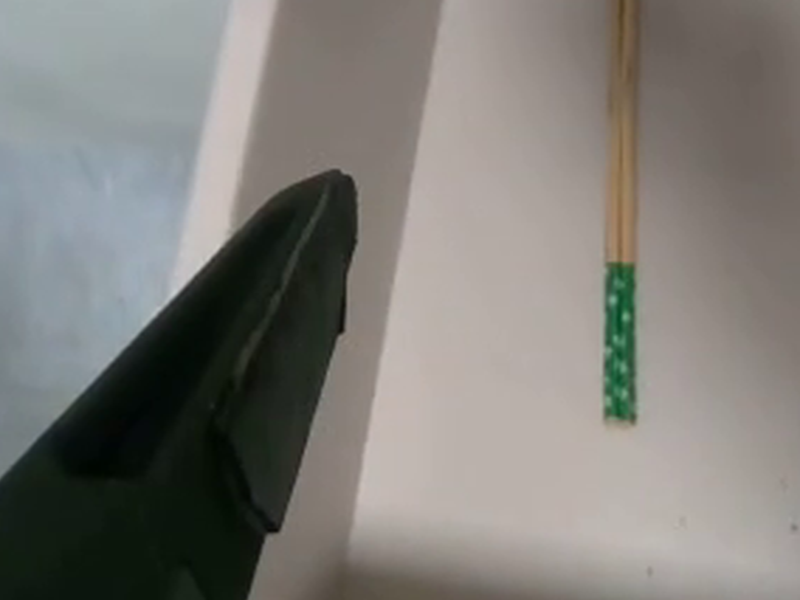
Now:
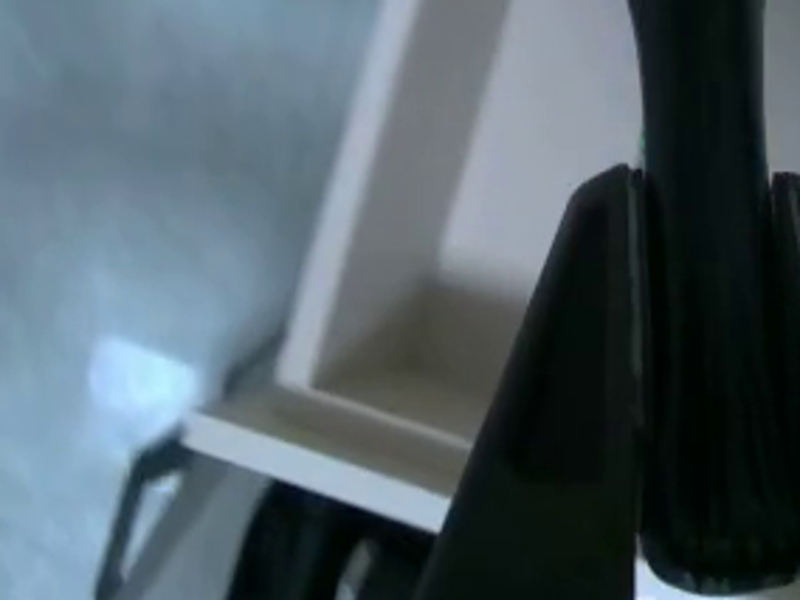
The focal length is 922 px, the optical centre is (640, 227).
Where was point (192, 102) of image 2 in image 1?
[102, 340]
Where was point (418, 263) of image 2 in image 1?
[309, 548]
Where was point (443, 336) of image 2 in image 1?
out of view
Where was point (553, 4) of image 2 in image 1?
[467, 160]
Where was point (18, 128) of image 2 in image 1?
out of view
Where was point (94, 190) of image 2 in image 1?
out of view
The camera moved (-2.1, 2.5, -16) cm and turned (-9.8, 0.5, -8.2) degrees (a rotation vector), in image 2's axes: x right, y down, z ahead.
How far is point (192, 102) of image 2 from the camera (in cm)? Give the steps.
In image 1: (102, 340)
Lens distortion: small
Without the rotation = (102, 340) rotated by (9.8, -0.5, 8.2) degrees = (91, 104)
Shift in x = 91 − 192 = -101 px
Pixels from centre = 91 − 640 = -549 px
Depth = (focal length × move right − pixels from centre × move ahead) / shift = (922 × (-2.1) − (-549) × (-16)) / (-101) = (-1936.2 − 8784) / (-101) = -10720.2 / (-101) = 106.1 cm
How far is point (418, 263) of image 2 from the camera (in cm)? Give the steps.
In image 1: (309, 548)
Lens distortion: small
Without the rotation = (309, 548) rotated by (9.8, -0.5, 8.2) degrees = (283, 332)
Shift in x = 283 − 418 = -135 px
Pixels from centre = 283 − 640 = -357 px
Depth = (focal length × move right − pixels from centre × move ahead) / shift = (922 × (-2.1) − (-357) × (-16)) / (-135) = (-1936.2 − 5712) / (-135) = -7648.2 / (-135) = 56.7 cm
